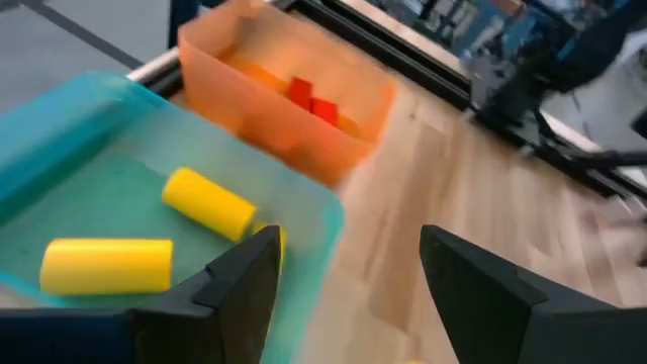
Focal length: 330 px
Question: Determine whether the yellow cylinder @ <91, 266> is narrower than 5 cm.
Answer: yes

Question: Guess how far the yellow cylinder @ <91, 266> is from the lens.
Answer: about 17.5 cm

